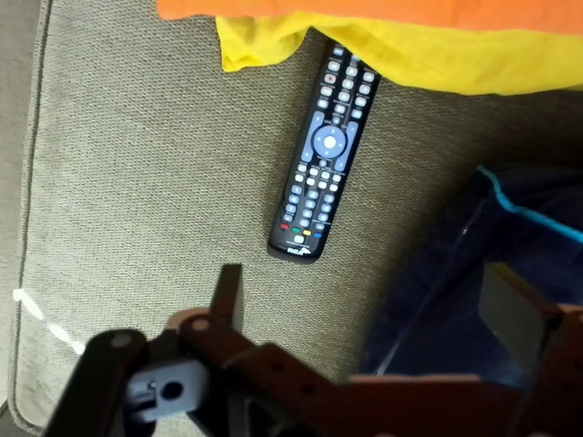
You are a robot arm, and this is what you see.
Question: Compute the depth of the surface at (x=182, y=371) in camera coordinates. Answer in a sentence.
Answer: The depth is 11.0 centimeters.

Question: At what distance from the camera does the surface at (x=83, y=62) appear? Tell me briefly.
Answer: Estimated at 35.9 centimeters.

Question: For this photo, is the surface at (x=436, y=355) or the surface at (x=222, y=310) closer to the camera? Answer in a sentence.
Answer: That would be the surface at (x=222, y=310).

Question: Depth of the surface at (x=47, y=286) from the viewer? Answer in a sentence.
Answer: The camera is 43.1 centimeters from the surface at (x=47, y=286).

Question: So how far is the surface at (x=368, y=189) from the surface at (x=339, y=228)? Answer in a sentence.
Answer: It comes to 4.3 centimeters.

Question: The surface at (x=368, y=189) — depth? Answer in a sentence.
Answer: I'd estimate 39.2 centimeters.

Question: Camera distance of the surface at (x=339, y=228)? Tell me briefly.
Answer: Maybe 40.2 centimeters.

